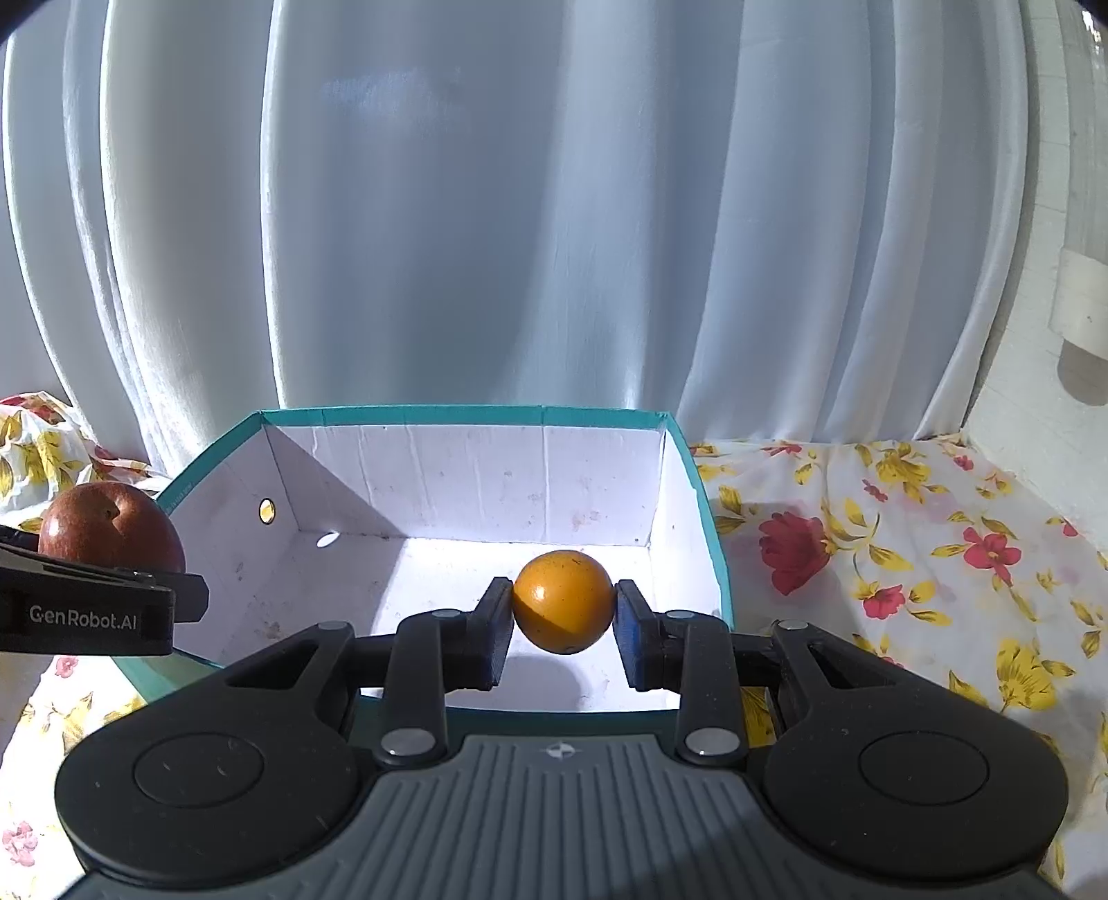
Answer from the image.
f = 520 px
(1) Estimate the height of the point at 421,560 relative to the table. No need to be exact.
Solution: Its height is 0 in.
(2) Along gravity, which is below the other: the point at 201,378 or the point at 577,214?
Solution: The point at 201,378 is lower.
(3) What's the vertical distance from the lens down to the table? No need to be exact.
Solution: It's 10 in up.
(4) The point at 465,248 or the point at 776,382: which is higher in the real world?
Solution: It's the point at 465,248.
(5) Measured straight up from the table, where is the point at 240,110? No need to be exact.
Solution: Its height is 13 in.
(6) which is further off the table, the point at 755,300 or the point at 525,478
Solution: It's the point at 755,300.
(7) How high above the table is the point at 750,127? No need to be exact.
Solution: It's 11 in up.
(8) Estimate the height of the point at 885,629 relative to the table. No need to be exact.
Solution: Its height is 0 in.
